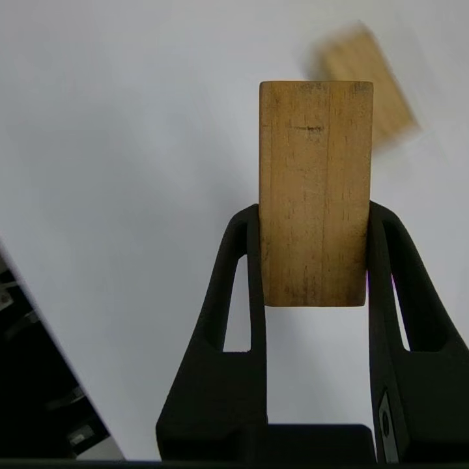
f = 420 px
(1) How wide do my fingers need to spread to hold the rectangular building block seen at [315, 189]?
Solution: around 3.1 cm
(2) how long is the thing, the rectangular building block seen at [315, 189]
Solution: around 6.4 cm
